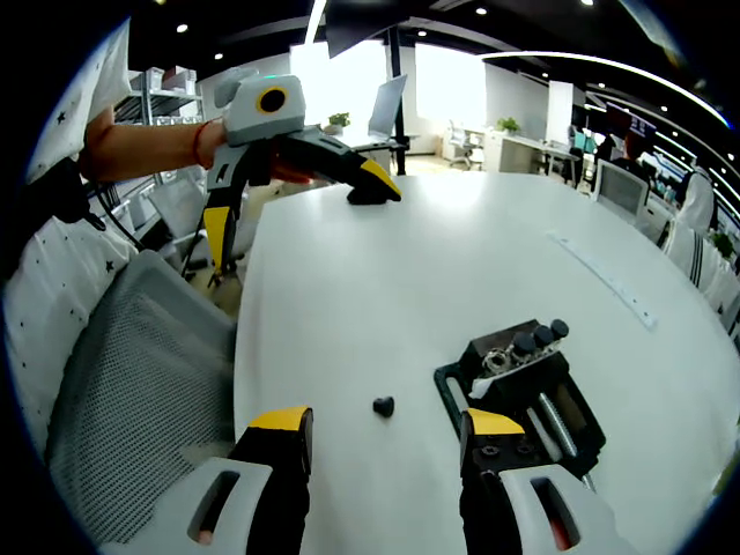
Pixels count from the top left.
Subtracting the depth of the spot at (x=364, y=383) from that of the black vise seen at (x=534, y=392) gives -6 centimeters.
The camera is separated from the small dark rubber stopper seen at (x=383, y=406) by 19 centimeters.
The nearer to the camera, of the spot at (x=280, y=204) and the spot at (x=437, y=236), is the spot at (x=437, y=236).
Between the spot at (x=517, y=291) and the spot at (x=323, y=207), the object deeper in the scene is the spot at (x=323, y=207).
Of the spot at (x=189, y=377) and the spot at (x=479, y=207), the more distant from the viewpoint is the spot at (x=479, y=207).
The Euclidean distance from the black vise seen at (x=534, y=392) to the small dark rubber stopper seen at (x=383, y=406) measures 12 centimeters.
